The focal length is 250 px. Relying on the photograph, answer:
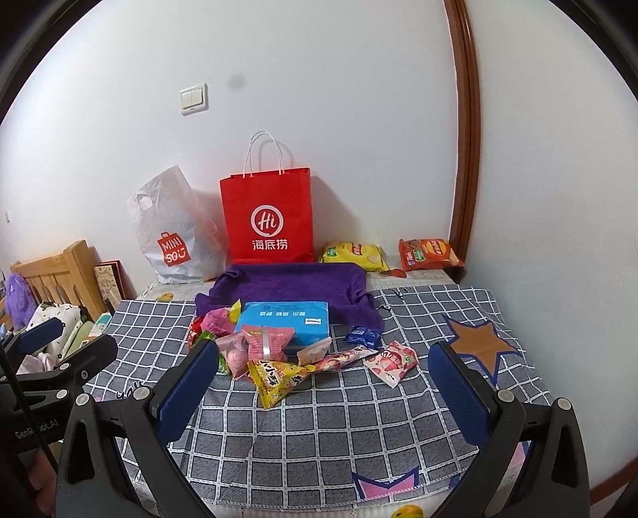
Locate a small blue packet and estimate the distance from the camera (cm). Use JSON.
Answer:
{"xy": [362, 337], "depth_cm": 41.6}

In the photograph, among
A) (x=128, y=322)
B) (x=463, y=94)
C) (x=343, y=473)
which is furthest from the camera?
(x=463, y=94)

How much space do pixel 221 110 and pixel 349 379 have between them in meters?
0.730

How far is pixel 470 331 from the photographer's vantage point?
0.426 m

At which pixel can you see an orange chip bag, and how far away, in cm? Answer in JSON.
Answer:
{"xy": [431, 253], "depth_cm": 69.1}

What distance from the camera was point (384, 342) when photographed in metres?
0.423

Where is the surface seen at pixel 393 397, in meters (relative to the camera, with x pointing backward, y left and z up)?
(-0.311, -0.099, -0.182)

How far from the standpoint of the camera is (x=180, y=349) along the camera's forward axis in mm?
403

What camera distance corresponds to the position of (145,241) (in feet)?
1.878

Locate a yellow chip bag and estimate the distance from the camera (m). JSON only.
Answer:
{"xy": [353, 255], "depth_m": 0.682}

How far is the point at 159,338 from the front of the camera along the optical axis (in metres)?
0.418

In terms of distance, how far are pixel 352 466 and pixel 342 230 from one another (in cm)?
63.3

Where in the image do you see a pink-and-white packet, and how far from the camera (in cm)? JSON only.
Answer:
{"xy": [393, 363], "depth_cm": 35.5}

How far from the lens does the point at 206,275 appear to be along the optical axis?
25.42 inches

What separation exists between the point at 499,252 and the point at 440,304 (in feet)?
0.815

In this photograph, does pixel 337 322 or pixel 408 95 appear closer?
pixel 337 322

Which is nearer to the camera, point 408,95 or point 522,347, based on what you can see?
point 522,347

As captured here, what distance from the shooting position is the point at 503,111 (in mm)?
410

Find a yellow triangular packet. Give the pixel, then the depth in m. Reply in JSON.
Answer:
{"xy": [275, 379], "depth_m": 0.303}

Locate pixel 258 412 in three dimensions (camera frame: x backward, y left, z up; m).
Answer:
(-0.290, 0.090, -0.194)

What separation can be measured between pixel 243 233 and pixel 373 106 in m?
0.506

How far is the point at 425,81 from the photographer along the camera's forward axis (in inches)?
20.46
